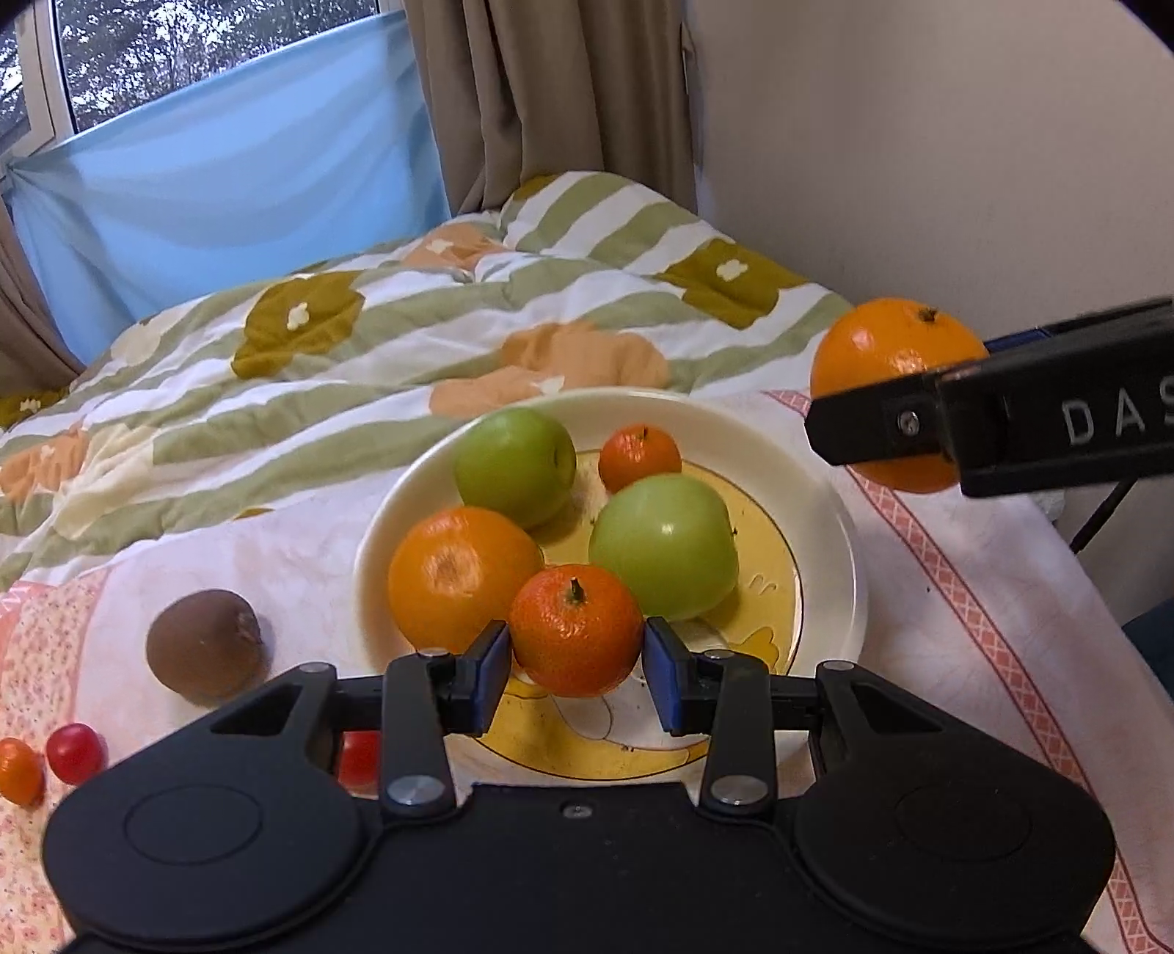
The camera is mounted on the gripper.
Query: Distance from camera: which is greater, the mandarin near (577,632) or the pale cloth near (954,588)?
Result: pale cloth
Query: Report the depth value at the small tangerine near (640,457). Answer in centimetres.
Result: 23.6
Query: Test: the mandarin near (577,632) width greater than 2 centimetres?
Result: Yes.
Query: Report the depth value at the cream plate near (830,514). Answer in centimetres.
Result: 20.8
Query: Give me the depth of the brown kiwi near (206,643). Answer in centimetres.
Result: 18.9
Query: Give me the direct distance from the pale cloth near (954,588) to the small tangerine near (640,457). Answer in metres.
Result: 0.162
